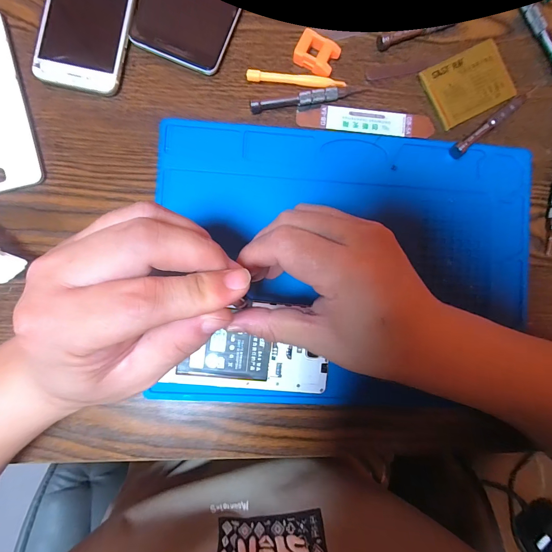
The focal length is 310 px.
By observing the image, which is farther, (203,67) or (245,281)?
(203,67)

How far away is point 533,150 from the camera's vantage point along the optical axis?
28.8 cm

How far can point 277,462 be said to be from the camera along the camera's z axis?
310mm

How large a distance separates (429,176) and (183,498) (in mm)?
364

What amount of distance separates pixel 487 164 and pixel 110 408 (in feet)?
1.251

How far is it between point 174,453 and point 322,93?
12.68 inches

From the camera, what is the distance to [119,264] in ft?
0.423

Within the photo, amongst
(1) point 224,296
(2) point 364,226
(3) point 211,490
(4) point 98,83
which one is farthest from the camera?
(3) point 211,490

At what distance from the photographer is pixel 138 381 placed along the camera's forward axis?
0.153 m

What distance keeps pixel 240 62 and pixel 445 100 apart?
0.181 m

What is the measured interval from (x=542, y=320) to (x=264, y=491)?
0.984 ft

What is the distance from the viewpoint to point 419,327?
17.8 centimetres

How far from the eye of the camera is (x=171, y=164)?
25.5cm

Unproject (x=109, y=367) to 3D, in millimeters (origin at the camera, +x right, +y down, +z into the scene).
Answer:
(-78, 43, 146)

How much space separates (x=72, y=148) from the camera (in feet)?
0.830

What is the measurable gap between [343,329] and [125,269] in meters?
0.109

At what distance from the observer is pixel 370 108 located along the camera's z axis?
27.1cm

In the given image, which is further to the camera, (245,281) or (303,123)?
(303,123)

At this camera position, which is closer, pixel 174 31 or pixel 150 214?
pixel 150 214

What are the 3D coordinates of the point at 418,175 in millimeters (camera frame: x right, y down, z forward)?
(125, -88, 272)

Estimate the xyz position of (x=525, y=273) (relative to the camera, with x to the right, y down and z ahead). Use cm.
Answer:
(22.0, -0.2, 27.4)

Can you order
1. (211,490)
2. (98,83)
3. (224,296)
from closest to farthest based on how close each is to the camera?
(224,296)
(98,83)
(211,490)

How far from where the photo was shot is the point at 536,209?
11.24 inches
